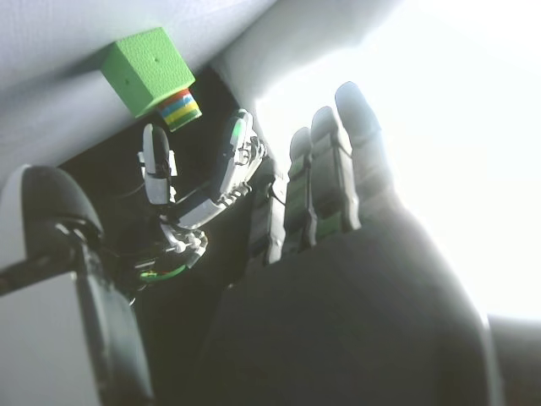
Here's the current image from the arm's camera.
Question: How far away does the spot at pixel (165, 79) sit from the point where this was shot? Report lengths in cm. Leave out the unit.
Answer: 29.8

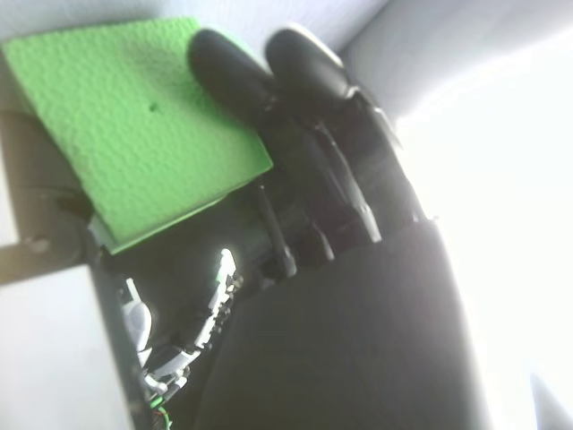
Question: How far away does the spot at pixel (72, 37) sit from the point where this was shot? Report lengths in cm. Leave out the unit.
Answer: 9.3

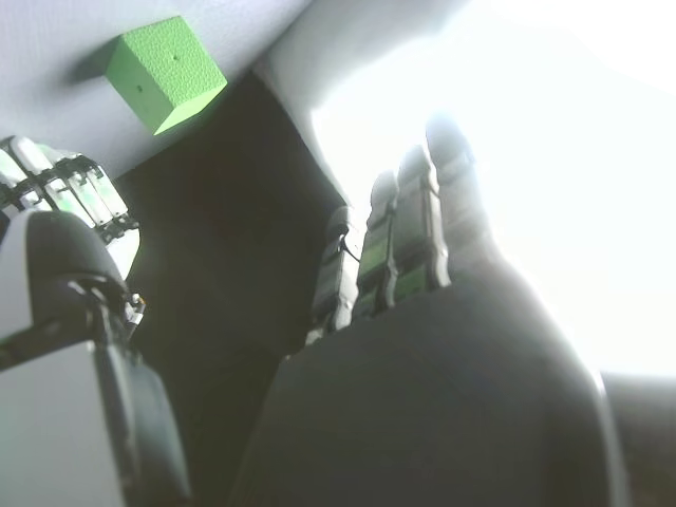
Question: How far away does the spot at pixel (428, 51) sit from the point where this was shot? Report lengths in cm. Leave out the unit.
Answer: 44.7

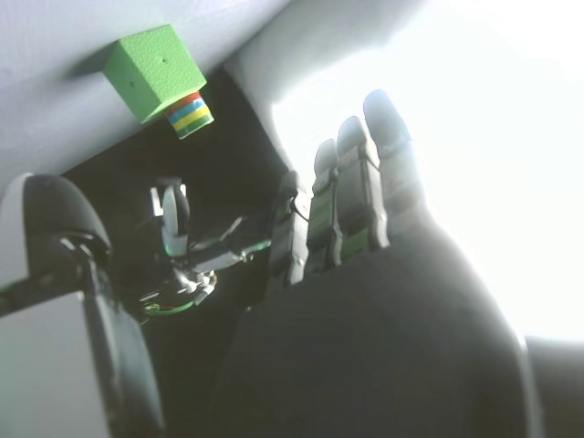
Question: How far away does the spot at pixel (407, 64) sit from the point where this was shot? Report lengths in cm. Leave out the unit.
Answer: 44.6

